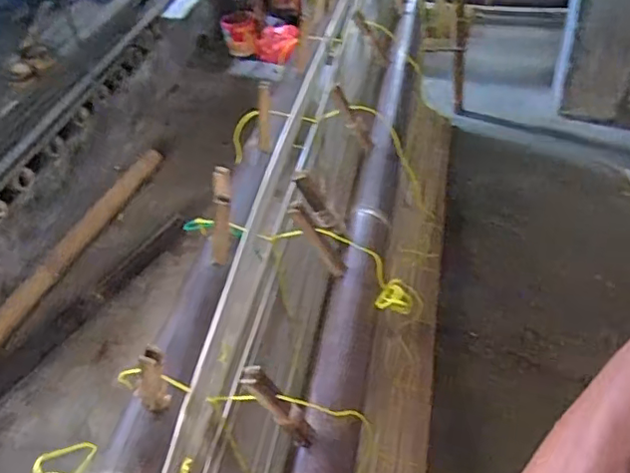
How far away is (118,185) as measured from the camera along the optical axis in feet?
6.29

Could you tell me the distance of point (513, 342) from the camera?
4.687 ft

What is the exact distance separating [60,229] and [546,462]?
1702 mm

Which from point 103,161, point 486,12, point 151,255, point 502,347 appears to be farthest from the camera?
point 486,12

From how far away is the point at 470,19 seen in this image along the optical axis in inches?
81.31

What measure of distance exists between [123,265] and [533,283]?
3.794 ft

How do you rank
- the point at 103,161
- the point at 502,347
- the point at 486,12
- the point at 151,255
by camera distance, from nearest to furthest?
the point at 502,347 → the point at 151,255 → the point at 103,161 → the point at 486,12

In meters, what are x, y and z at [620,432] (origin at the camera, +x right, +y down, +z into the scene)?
(0.153, 0.098, 0.285)

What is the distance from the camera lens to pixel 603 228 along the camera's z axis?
1671 mm

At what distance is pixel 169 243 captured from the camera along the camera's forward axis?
1689mm

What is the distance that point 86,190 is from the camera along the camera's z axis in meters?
1.81

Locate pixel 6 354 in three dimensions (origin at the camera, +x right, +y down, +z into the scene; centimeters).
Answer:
(-80.0, 30.6, 147.4)

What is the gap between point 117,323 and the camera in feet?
5.08

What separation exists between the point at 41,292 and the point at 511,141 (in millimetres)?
1546

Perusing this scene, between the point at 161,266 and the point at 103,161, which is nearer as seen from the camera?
the point at 161,266

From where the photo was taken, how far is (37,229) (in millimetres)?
1671

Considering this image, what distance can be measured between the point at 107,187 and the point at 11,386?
0.70 metres

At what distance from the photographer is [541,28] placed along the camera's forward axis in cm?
223.2

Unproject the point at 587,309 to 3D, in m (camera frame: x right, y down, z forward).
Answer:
(0.727, 0.195, 1.516)

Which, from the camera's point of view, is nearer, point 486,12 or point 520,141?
point 520,141

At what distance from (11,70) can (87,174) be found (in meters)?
0.38

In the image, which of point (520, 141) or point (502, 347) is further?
point (520, 141)

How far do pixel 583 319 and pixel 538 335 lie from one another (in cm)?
14.5
